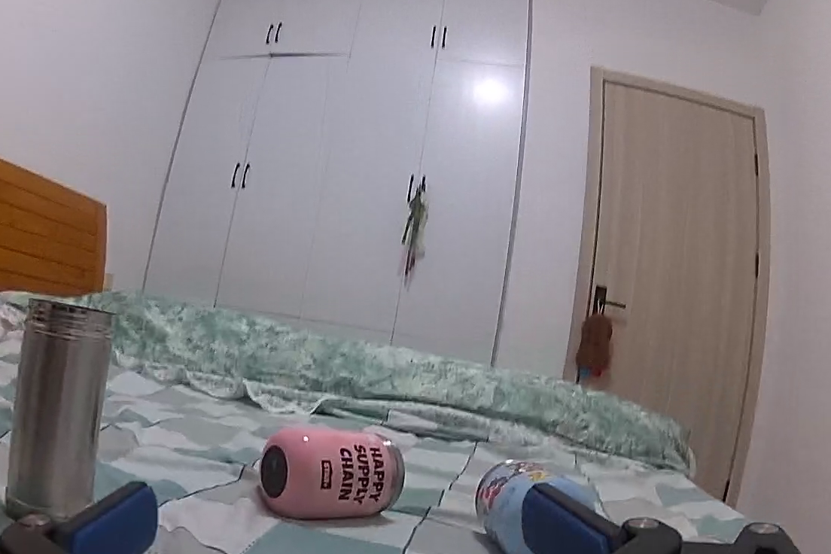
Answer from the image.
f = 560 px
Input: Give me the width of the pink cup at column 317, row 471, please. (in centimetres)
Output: 7.6
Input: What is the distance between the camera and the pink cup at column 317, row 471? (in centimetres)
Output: 44.2
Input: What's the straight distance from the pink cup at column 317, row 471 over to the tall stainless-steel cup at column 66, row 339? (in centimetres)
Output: 22.3
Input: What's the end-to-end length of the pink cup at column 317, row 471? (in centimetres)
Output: 12.6
